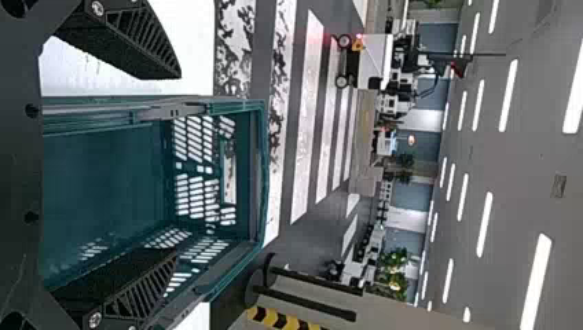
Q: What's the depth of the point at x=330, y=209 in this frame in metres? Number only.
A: 5.1
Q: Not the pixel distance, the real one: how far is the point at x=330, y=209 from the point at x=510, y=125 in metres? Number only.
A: 3.3
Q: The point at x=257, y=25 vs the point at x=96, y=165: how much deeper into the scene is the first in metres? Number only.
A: 1.7
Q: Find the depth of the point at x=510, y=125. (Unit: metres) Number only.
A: 4.9
